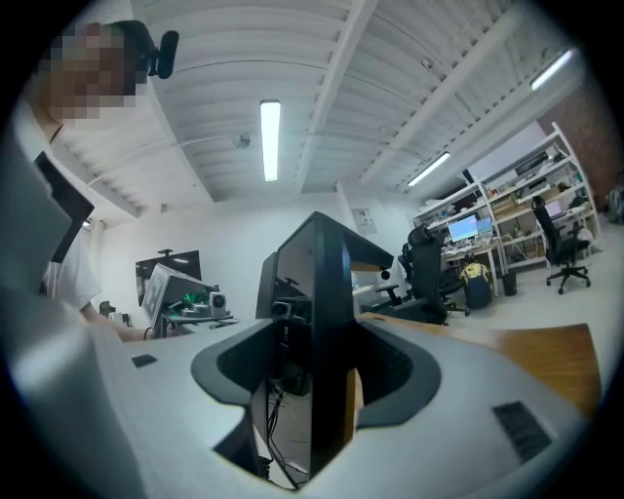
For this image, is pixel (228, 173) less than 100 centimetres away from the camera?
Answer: no
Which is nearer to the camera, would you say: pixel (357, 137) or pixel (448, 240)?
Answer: pixel (357, 137)
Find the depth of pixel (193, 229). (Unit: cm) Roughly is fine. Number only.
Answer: 233
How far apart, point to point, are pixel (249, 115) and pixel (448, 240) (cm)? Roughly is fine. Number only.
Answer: 414
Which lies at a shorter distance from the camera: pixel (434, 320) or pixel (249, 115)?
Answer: pixel (434, 320)
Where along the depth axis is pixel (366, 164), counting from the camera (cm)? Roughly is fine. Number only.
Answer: 275
